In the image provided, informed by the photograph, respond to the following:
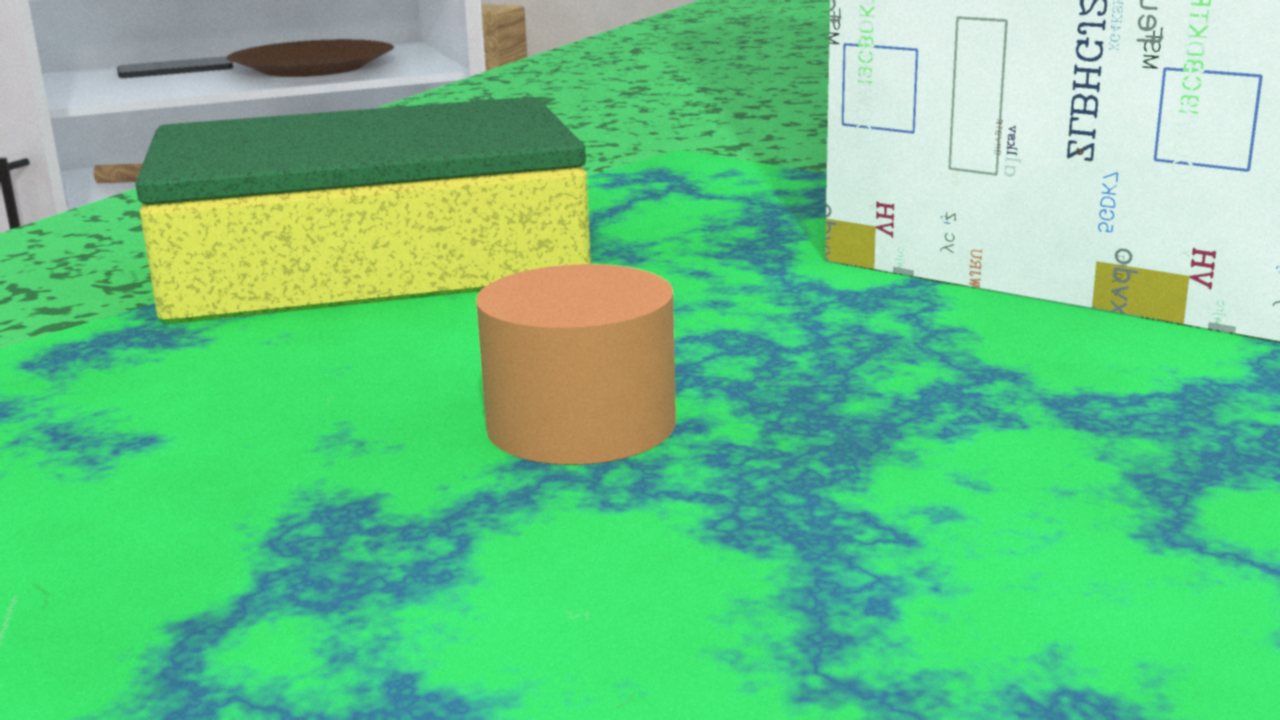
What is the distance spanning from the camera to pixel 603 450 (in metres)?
0.26

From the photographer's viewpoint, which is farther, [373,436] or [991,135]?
[991,135]

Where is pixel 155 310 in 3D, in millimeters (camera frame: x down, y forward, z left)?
(-13, 357, 125)

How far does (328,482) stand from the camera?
0.26 meters

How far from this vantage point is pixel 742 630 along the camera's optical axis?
20.9 centimetres

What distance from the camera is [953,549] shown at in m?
0.23

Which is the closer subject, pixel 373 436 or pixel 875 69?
pixel 373 436

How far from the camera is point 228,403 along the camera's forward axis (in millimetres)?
297

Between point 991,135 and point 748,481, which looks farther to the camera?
point 991,135

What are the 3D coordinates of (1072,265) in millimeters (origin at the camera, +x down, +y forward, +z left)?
(-23, 335, -104)

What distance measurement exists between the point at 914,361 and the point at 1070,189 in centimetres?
6.2

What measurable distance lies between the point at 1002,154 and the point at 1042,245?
2.4 cm

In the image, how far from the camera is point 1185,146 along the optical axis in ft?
1.02

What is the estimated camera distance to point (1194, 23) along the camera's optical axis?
0.986 ft

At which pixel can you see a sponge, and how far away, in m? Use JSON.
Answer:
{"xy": [358, 206], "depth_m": 0.345}

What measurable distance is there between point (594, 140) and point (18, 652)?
13.94 inches

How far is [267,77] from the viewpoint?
184.2 cm

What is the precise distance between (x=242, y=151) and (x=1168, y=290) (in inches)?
9.12
